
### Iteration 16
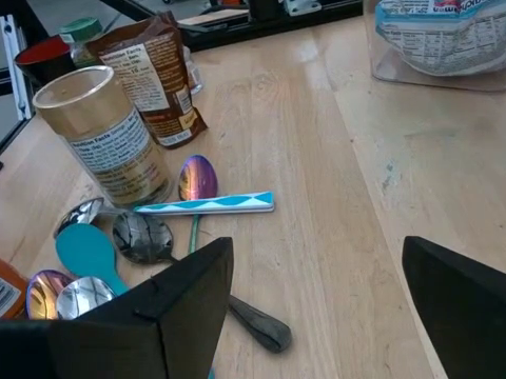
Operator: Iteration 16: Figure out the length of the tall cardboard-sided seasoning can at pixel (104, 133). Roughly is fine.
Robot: I'd say 114 millimeters.

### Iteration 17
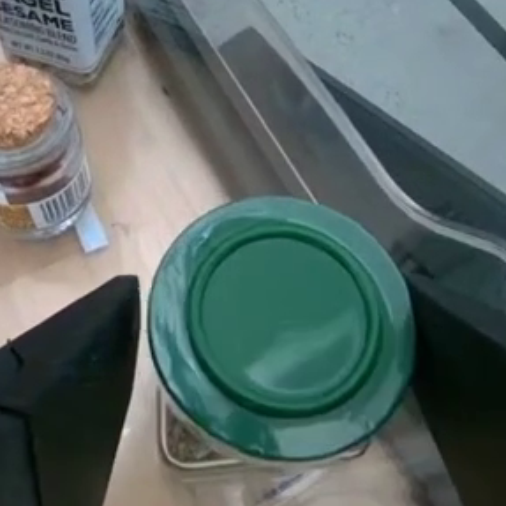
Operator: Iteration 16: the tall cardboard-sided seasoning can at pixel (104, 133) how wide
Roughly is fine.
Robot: I'd put it at 56 millimeters.
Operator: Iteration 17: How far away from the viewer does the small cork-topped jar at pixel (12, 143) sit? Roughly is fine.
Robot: Approximately 172 millimeters.
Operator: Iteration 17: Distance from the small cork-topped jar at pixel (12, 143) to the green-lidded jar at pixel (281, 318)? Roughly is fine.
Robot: About 114 millimeters.
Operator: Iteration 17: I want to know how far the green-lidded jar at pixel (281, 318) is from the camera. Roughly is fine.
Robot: The camera is 88 millimeters from the green-lidded jar at pixel (281, 318).
